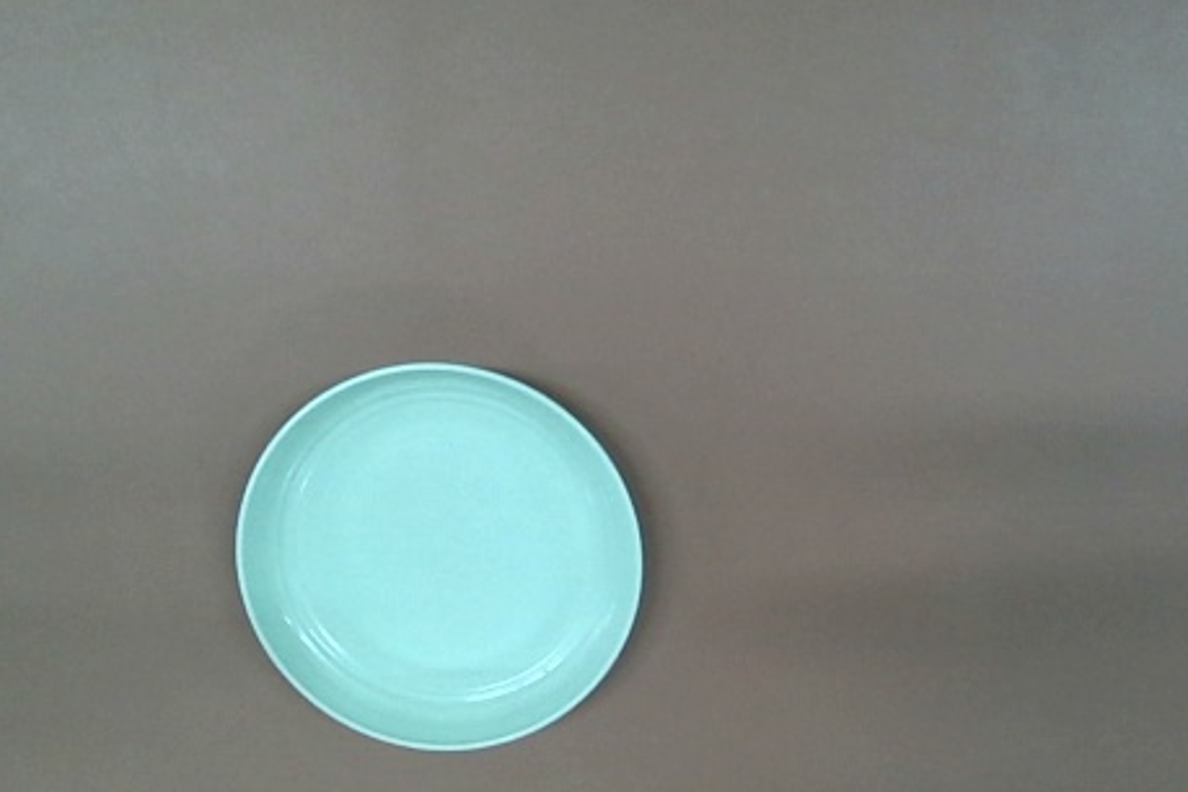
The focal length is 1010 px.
the green plate at column 438, row 557 real width: 20.0 cm
the green plate at column 438, row 557 observed depth: 50.9 cm
